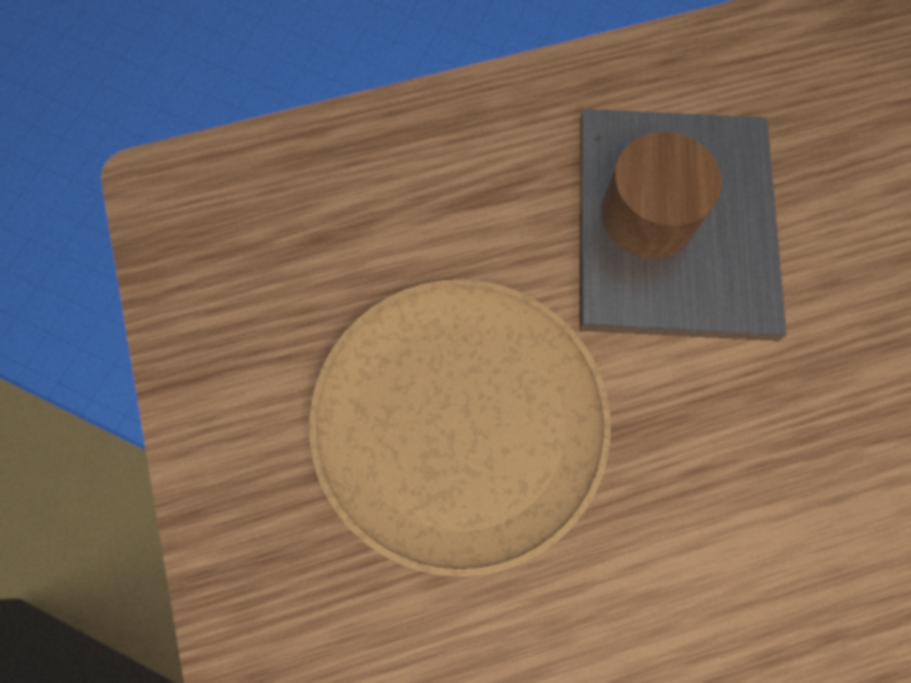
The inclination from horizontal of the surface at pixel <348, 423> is 20°.
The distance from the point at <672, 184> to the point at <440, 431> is 0.154 metres.
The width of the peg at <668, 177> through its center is 0.048 metres.
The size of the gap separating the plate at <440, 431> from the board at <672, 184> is 0.008 metres.
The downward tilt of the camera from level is 72°.
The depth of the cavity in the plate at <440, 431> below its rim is 0.010 metres.
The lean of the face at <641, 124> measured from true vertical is 90°.
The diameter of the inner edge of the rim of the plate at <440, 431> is 0.129 metres.
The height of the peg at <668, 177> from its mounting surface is 0.035 metres.
